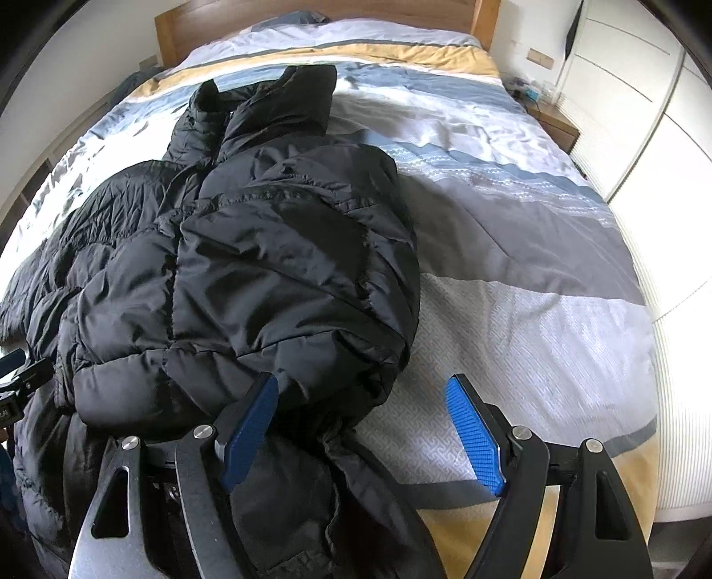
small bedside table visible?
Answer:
yes
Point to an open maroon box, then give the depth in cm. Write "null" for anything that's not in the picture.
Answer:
null
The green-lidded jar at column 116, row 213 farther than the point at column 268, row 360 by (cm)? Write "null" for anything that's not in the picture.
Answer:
null
